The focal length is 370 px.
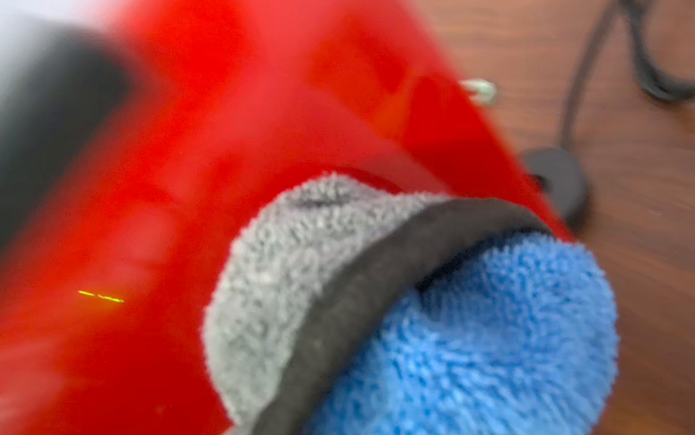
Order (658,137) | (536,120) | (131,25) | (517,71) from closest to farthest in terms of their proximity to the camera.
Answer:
(131,25) < (658,137) < (536,120) < (517,71)

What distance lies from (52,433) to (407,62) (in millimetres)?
119

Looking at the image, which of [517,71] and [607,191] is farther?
[517,71]

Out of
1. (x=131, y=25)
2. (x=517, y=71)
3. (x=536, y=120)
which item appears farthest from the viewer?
(x=517, y=71)

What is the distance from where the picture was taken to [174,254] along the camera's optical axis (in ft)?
0.310

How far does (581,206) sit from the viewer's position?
20.4 centimetres

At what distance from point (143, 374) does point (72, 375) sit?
0.043 ft

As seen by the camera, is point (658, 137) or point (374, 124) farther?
point (658, 137)

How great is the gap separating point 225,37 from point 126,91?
0.022 meters

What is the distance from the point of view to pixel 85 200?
0.085 meters

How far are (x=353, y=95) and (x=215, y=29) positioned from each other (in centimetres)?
3.3

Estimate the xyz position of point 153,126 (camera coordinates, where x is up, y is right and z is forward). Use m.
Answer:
(0.017, -0.039, 0.087)

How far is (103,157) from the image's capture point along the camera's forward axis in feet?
0.278

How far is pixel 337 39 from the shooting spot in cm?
9.8

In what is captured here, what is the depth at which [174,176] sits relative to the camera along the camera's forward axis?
90 mm

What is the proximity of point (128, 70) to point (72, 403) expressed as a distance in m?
0.068

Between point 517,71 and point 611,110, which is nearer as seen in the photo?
point 611,110

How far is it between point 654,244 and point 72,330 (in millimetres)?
235

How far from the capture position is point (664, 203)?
177 millimetres

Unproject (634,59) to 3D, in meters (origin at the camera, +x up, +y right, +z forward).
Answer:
(0.100, 0.191, 0.225)

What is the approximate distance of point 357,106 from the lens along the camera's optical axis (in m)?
0.103

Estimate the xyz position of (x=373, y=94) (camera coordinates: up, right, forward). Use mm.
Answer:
(31, 8, 104)

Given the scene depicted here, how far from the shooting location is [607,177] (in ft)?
0.674
